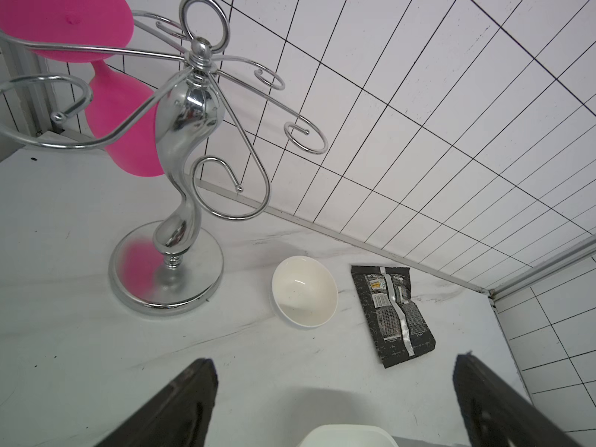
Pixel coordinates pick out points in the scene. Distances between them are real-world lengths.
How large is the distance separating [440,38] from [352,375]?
0.527 m

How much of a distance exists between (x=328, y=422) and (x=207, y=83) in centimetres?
43.8

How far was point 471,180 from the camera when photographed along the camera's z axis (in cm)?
50.9

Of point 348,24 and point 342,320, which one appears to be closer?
point 348,24

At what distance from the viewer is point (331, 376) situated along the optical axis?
0.416 meters

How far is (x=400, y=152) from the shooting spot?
483mm

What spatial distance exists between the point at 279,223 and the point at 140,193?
0.258 metres

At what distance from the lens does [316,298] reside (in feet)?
1.503

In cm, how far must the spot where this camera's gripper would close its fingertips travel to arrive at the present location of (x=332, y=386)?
37.4

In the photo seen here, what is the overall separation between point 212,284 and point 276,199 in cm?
25.0

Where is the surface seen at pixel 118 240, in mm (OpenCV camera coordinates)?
(-270, 25, 419)

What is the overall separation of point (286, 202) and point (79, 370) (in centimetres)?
41.6

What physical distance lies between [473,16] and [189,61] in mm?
389

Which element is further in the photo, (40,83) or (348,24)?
(40,83)

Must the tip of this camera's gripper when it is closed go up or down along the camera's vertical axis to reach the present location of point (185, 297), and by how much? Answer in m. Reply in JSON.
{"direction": "down", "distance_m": 0.052}

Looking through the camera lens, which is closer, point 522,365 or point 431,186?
point 431,186

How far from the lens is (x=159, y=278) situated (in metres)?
0.396

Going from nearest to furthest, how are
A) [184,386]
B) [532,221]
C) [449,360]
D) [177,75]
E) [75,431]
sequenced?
[184,386] → [177,75] → [75,431] → [449,360] → [532,221]

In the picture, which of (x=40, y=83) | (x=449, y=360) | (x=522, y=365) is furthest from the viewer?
(x=522, y=365)

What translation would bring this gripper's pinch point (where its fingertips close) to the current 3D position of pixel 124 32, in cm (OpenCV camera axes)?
(-13.8, -18.3, 10.8)

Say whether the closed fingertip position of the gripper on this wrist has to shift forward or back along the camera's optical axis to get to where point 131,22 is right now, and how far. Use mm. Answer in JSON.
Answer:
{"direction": "forward", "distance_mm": 111}

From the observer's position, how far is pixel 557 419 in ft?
1.839

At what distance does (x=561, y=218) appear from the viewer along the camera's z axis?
0.549m

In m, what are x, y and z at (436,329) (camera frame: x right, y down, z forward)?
(0.336, 0.241, 0.567)

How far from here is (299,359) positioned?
413 mm

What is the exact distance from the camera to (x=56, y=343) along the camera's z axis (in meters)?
0.327

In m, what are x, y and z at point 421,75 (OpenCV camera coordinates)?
(0.203, -0.227, 0.388)
